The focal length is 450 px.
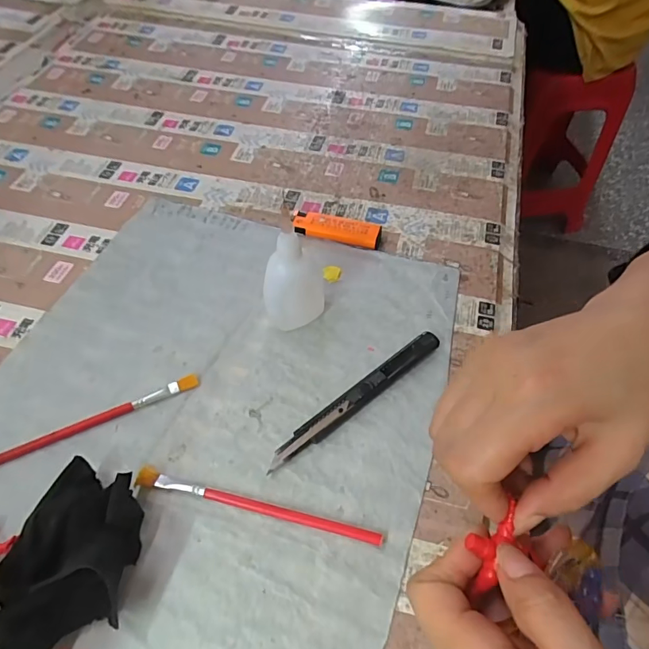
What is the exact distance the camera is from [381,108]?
0.53 m

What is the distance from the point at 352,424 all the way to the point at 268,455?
58mm

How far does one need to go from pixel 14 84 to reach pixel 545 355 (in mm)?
666

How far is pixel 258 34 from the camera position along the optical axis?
623 mm

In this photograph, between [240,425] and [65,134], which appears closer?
[240,425]

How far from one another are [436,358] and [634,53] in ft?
3.67

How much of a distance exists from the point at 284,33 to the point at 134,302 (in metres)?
0.47

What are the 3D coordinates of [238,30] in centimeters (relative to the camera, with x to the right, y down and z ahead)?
(-11.6, -40.3, 63.4)

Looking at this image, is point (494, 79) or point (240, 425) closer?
point (240, 425)

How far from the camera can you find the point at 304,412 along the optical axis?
0.30 meters

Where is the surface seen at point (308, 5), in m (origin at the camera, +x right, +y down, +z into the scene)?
(-0.022, -0.463, 0.670)

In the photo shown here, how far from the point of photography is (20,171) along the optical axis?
1.532 ft

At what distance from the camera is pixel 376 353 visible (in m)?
0.33

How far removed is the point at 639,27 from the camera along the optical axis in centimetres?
95.0

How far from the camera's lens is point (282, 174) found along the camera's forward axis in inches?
18.00

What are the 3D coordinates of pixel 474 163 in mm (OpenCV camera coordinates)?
(154, -164, 458)

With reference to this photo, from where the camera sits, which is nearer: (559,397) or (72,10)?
(559,397)

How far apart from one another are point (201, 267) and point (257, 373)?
11.7cm

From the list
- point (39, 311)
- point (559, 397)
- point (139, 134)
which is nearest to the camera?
point (559, 397)

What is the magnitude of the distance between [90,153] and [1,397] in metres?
0.28

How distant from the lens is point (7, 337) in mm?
349

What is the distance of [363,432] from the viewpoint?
0.29 metres

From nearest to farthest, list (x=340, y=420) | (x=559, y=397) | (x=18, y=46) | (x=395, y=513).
(x=559, y=397)
(x=395, y=513)
(x=340, y=420)
(x=18, y=46)
